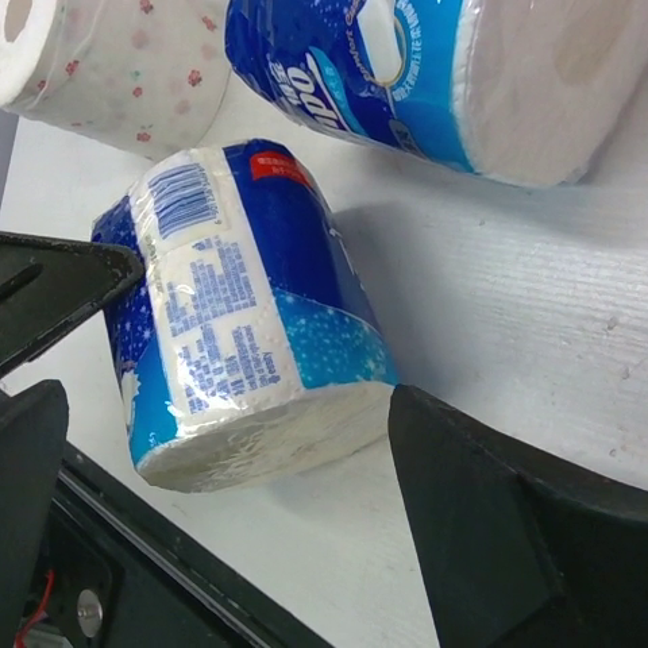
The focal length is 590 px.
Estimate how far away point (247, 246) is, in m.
0.208
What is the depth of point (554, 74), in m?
0.162
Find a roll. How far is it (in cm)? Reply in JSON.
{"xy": [257, 374], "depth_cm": 18.6}
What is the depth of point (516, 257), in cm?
22.4
